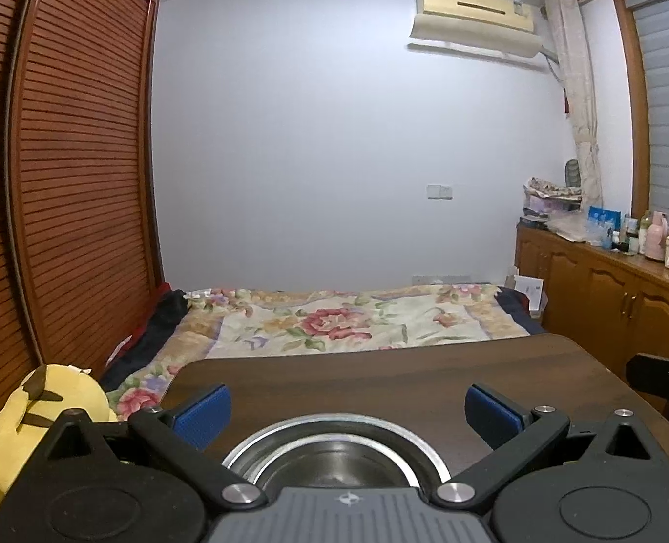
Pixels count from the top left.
farther from lens, the wooden sideboard near (641, 296) or the spot at pixel (437, 229) = spot at pixel (437, 229)
d(the floral quilt near (348, 321), the wooden sideboard near (641, 296)) (centimeters) = 124
the spot at pixel (320, 64) vs the floral quilt near (348, 321) nearer = floral quilt near (348, 321)
the spot at pixel (320, 64)–the spot at pixel (267, 352) distance (centimeters) = 175
measured depth of the spot at pixel (333, 236) (centimeters) = 224
